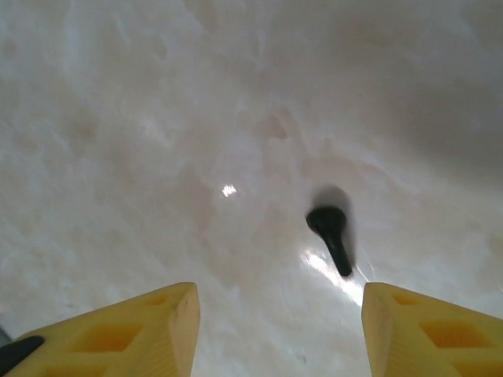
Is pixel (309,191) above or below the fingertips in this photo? above
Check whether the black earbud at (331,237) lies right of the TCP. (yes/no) yes
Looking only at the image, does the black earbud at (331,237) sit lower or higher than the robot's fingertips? higher
